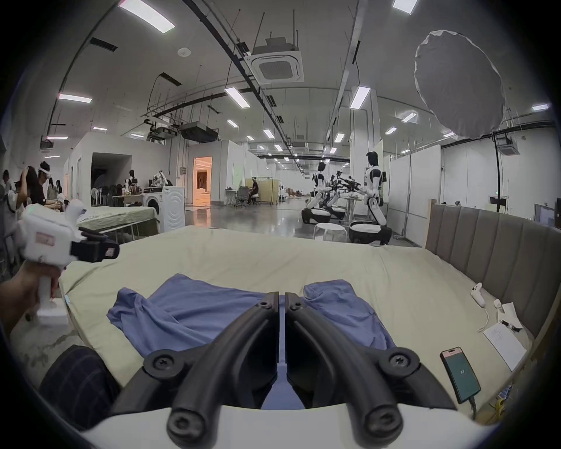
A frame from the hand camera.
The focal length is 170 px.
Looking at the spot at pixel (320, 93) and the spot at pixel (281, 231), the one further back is the spot at pixel (320, 93).
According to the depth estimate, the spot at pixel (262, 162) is 8.33 metres from the camera.
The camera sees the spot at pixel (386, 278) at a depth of 0.59 metres.
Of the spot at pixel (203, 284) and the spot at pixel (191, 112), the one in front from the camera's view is the spot at pixel (203, 284).
